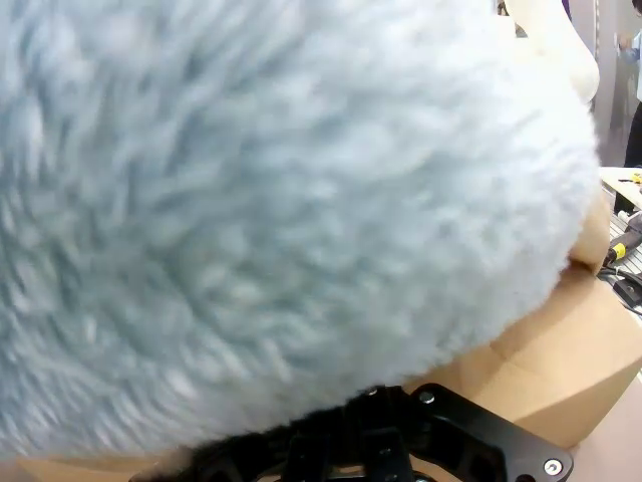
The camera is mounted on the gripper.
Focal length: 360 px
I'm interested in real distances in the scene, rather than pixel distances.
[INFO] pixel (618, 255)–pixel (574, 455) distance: 54.9 centimetres
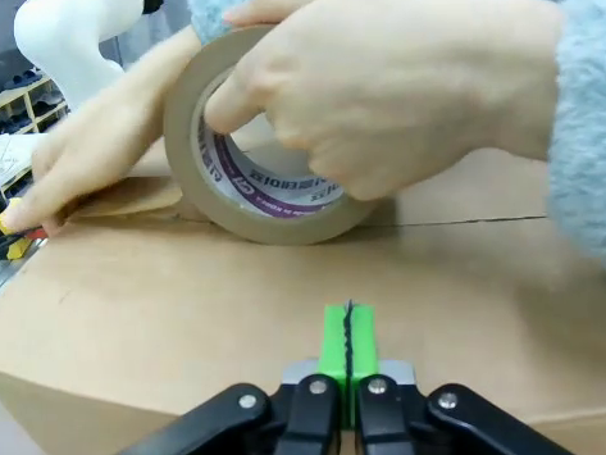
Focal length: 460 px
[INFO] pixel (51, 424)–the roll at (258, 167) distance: 17.3 centimetres
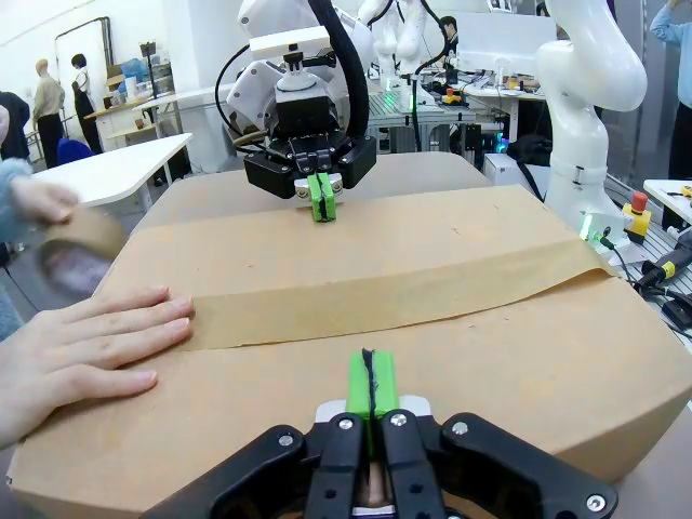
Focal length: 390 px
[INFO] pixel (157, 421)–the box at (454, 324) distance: 15.2 centimetres
